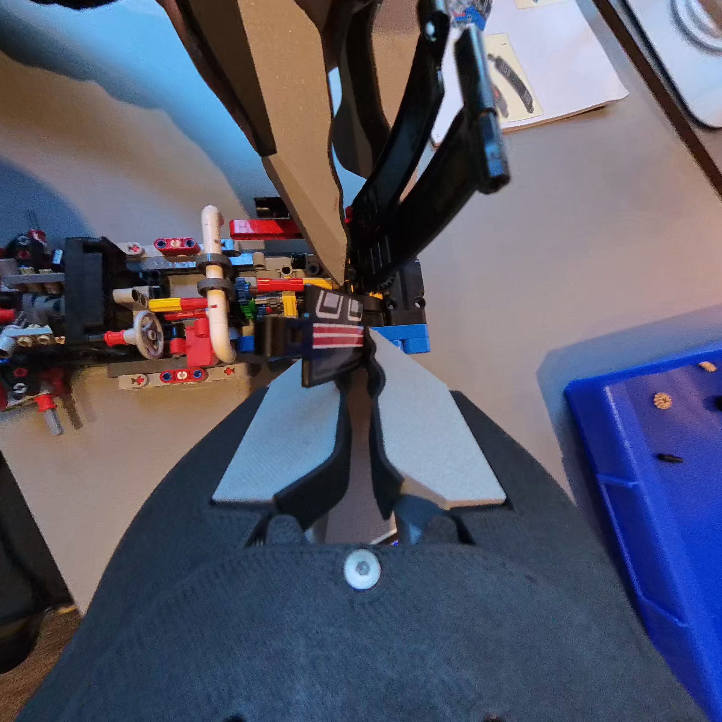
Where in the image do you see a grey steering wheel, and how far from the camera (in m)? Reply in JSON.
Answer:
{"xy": [150, 334], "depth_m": 0.147}

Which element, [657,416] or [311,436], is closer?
[311,436]

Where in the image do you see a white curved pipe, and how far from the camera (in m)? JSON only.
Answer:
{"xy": [217, 323], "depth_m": 0.139}

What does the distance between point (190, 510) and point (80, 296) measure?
0.460 ft

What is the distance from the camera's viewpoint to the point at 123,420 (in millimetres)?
184

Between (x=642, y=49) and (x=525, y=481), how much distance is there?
18.28 inches

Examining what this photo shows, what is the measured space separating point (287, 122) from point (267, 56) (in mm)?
17

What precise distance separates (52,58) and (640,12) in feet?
1.672

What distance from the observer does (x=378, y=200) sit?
128 millimetres

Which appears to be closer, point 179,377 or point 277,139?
point 277,139

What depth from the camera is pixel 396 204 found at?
0.383 feet

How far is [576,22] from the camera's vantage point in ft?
0.918

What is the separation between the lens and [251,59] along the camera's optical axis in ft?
0.307

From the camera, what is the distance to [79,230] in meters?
0.195

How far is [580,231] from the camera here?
25.3cm

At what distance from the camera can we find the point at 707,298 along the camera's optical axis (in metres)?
0.262

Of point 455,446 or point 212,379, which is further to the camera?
point 212,379

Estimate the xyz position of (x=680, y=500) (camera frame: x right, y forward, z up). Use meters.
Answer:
(0.240, 0.227, -0.105)

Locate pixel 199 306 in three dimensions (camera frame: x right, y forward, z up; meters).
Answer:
(-0.087, 0.163, 0.029)
